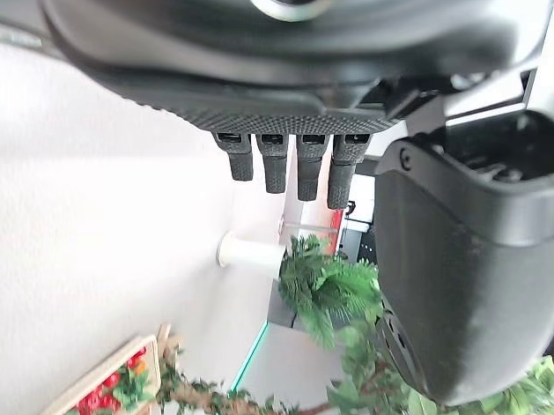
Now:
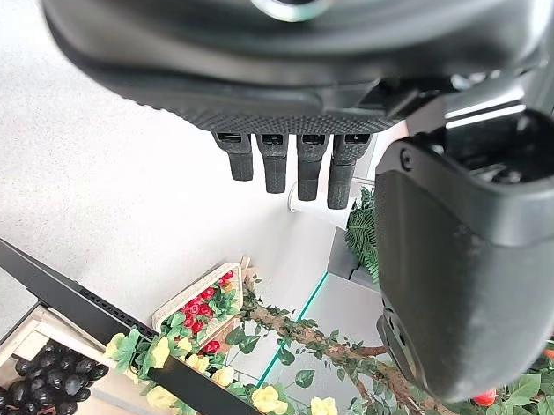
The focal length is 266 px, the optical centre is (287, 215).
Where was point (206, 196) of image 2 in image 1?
[111, 262]
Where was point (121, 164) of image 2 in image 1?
out of view
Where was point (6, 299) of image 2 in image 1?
out of view
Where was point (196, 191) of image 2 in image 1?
[98, 259]
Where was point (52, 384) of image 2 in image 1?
out of view
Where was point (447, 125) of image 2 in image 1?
on the gripper
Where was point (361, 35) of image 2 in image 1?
on the gripper
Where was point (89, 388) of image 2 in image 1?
out of view
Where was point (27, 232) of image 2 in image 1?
out of view
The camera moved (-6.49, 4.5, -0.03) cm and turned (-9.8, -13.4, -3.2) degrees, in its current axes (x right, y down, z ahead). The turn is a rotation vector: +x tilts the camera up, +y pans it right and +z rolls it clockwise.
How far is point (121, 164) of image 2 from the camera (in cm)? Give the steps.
Same point in image 1: out of view, so can't triangulate
Depth ≈ 75.6 cm
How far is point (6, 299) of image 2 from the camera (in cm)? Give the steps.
Same point in image 1: out of view, so can't triangulate
Depth ≈ 58.9 cm
